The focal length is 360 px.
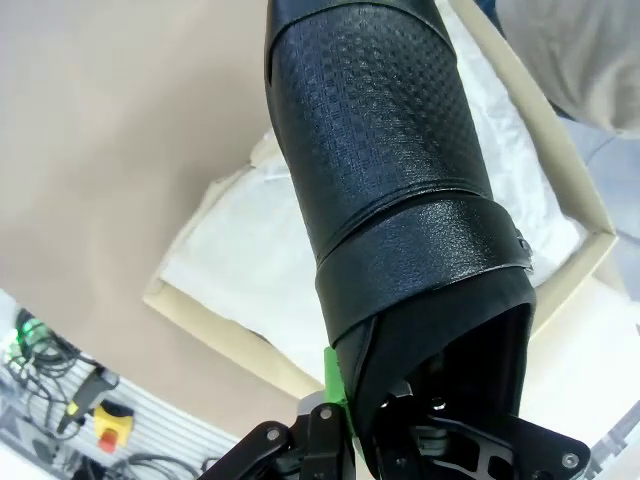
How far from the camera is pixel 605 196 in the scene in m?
1.133

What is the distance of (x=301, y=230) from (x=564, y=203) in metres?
0.294

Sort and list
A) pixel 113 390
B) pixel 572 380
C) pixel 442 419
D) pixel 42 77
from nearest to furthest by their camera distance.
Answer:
pixel 442 419 → pixel 42 77 → pixel 572 380 → pixel 113 390

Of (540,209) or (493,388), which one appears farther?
(540,209)

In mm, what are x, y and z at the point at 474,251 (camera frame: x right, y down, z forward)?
(38, -2, 89)

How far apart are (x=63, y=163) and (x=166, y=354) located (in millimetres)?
275

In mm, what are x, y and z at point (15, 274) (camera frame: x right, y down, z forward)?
(-428, 20, 363)

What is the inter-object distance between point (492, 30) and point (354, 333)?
0.247m

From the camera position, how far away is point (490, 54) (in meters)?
0.234

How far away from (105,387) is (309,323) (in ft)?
1.576

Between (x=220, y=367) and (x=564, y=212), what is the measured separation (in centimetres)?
47.5

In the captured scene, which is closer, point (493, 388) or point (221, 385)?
point (493, 388)

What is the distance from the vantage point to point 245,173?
24.8cm

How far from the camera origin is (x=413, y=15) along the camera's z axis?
3.88 inches

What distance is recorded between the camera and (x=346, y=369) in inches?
4.10

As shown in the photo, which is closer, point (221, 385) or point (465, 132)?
point (465, 132)

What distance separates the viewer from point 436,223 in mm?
91

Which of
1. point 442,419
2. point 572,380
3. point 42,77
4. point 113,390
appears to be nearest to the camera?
point 442,419

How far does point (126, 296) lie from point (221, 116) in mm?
245

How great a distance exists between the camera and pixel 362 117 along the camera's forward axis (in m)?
0.098

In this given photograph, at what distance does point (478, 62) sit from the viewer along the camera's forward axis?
25.2 centimetres

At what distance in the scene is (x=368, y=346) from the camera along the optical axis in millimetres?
95

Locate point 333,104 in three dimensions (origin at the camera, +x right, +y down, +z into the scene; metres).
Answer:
(0.002, -0.046, 0.101)
